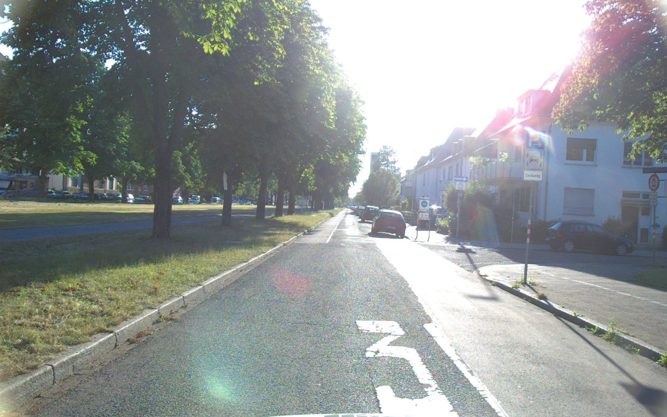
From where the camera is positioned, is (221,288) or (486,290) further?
(486,290)

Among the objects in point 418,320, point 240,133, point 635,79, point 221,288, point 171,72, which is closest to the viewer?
point 418,320

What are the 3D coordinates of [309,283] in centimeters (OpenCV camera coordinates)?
(-49, 145, 1133)

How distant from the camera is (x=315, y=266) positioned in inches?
577

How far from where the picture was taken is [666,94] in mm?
15486

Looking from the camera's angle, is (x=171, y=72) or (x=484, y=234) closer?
(x=171, y=72)

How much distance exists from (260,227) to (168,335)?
22.3 metres

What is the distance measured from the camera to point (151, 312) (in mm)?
7518

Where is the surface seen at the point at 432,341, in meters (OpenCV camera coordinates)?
(1.20, 1.54, 6.84)

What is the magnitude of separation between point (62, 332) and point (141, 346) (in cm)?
83

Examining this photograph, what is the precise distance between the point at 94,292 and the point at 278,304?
2.78 m

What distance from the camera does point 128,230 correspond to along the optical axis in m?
20.9

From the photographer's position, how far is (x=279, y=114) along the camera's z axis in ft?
89.5

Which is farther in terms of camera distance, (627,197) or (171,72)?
(627,197)

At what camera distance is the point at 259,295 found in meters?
9.92

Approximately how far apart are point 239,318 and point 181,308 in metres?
1.11

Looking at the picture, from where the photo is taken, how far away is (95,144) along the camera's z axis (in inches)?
2462

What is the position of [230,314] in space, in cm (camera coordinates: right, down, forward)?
(-149, 147, 818)

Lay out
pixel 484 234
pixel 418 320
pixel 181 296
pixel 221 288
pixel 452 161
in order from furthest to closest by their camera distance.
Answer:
pixel 452 161, pixel 484 234, pixel 221 288, pixel 181 296, pixel 418 320

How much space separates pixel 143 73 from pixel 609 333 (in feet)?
40.9

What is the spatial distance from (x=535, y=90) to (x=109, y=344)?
3434 cm

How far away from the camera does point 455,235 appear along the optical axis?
34.3 metres

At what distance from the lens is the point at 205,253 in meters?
14.0
